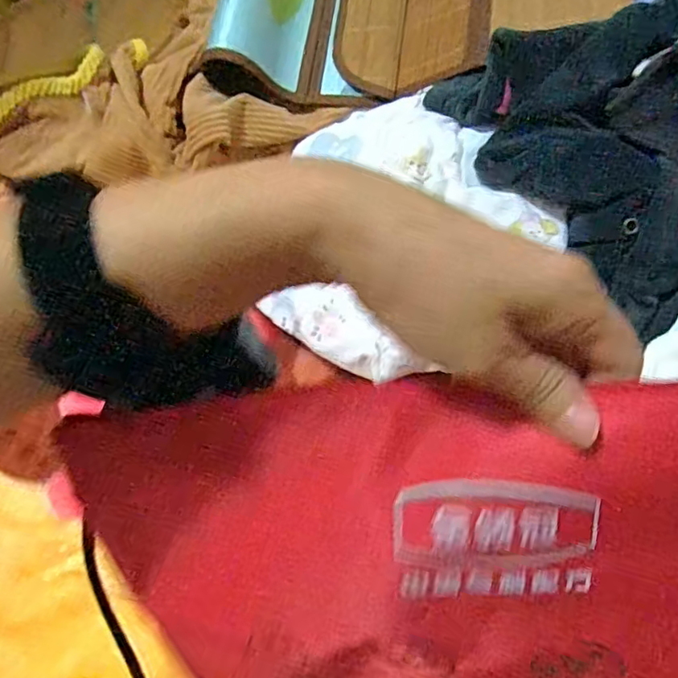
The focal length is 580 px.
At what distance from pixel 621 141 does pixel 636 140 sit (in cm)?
1.1

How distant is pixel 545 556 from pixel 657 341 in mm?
279

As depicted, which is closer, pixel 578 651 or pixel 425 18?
pixel 578 651

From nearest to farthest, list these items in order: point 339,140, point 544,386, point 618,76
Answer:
1. point 544,386
2. point 618,76
3. point 339,140

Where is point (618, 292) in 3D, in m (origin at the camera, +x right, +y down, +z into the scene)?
(0.224, -0.038, 0.438)

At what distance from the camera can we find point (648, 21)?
0.415 meters

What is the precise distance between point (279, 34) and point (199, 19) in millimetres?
86

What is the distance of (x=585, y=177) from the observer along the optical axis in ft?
1.458

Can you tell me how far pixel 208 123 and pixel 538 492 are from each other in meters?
0.458

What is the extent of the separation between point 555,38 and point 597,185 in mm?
124

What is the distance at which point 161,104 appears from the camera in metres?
0.544

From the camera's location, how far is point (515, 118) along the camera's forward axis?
18.23 inches

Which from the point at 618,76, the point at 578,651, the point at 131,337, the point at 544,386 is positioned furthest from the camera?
the point at 618,76

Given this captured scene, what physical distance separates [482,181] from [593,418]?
0.328 meters

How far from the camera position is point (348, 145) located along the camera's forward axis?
1.745 feet

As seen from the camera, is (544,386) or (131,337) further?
(131,337)

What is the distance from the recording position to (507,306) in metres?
0.178

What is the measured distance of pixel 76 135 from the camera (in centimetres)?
58.8

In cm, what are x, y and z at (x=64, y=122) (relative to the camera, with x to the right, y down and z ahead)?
(-26.9, -21.6, 59.6)

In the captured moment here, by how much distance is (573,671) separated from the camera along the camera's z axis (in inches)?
9.61

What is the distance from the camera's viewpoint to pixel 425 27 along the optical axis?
55.4cm

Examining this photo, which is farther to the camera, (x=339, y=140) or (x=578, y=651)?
(x=339, y=140)

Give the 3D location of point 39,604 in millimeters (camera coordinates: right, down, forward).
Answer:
(-217, 194, 460)
